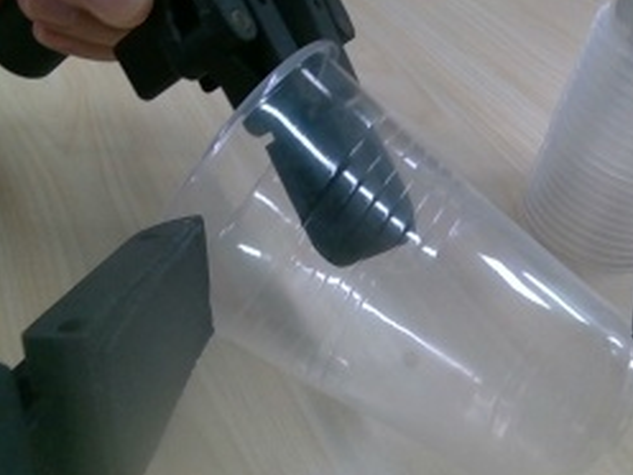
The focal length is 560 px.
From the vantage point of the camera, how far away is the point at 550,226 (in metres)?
0.24

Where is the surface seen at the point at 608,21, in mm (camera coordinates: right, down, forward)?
(107, -79, 190)

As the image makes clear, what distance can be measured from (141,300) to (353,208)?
0.05 m

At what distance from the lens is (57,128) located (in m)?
0.28

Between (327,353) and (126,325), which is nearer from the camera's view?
(126,325)

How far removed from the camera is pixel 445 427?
127 millimetres

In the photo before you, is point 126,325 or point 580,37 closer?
point 126,325

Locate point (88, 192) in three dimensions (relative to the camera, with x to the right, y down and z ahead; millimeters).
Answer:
(-98, -20, 252)

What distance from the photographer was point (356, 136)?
0.12 metres

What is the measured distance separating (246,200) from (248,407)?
9.6 centimetres

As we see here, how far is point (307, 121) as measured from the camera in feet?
0.37

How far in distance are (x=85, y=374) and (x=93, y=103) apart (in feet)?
0.86

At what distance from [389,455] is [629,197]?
132 millimetres

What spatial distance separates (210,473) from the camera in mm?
172

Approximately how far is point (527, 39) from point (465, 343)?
33.2 cm

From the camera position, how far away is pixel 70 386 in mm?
67

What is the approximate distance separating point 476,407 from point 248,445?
0.08 meters

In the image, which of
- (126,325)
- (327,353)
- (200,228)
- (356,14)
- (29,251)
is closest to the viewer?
(126,325)

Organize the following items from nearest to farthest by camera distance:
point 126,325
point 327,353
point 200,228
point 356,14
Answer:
point 126,325
point 200,228
point 327,353
point 356,14

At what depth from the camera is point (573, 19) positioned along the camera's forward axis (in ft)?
1.35

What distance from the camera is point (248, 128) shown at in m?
0.11

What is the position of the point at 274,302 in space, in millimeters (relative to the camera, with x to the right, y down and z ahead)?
(-9, 14, 121)

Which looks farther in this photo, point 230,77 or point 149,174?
point 149,174
